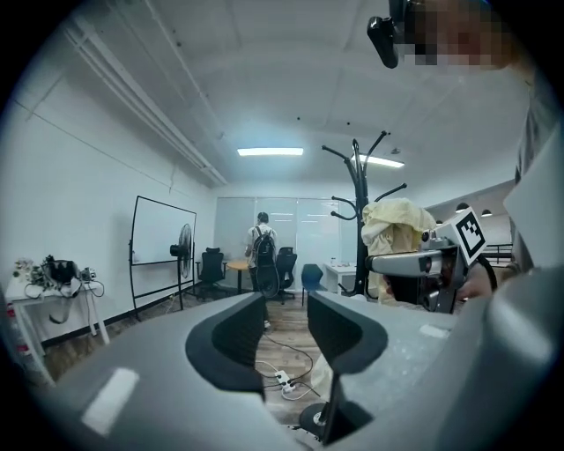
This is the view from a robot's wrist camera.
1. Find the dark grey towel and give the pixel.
Dark grey towel not found.
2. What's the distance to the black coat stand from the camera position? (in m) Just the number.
0.50
